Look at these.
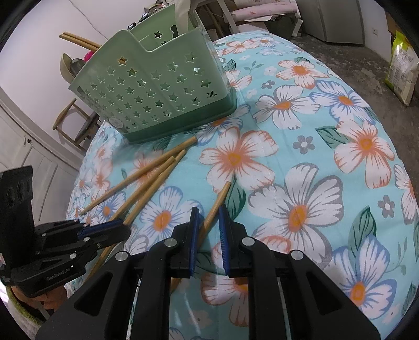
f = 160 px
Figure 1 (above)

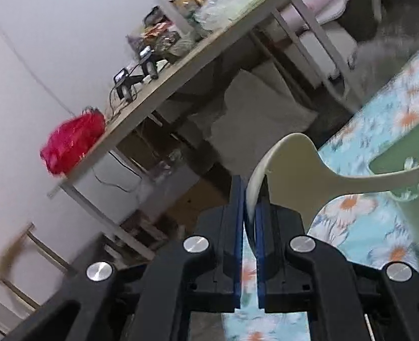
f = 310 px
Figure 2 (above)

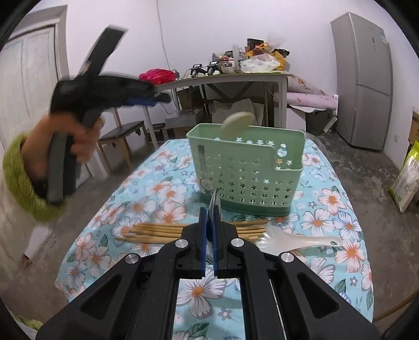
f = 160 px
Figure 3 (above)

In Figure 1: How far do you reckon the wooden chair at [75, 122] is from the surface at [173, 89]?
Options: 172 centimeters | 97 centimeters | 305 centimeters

172 centimeters

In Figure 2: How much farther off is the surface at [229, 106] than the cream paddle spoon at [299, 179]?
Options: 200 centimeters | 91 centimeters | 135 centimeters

135 centimeters

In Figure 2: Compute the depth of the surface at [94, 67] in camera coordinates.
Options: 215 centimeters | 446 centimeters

215 centimeters

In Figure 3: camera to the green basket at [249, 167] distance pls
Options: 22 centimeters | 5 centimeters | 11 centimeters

22 centimeters

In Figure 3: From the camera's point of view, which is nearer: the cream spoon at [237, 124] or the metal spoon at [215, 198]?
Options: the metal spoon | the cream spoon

the metal spoon

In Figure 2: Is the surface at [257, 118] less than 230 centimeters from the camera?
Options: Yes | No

Yes

